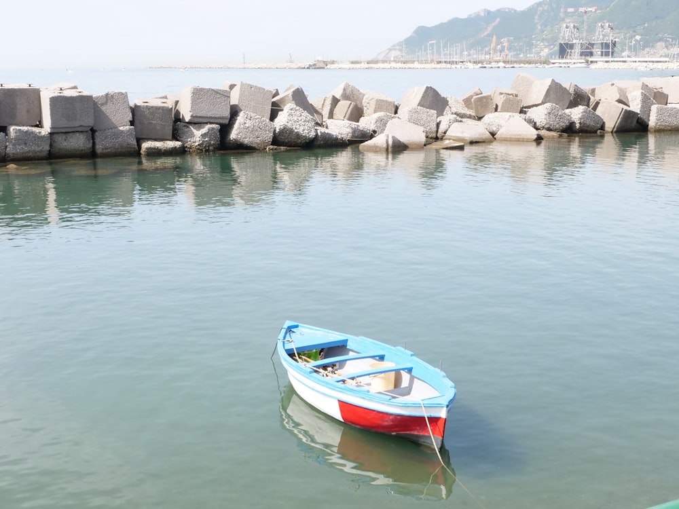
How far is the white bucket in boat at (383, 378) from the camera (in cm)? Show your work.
Edge pixels: (382, 361), (382, 391)
True size ≈ 30.6 cm
Size in pixels = 391 − 361 = 30 px
Focal length ≈ 770 px
Distance = focal length × true size / size in pixels = 770 × 30.6 / 30 = 785.4 cm
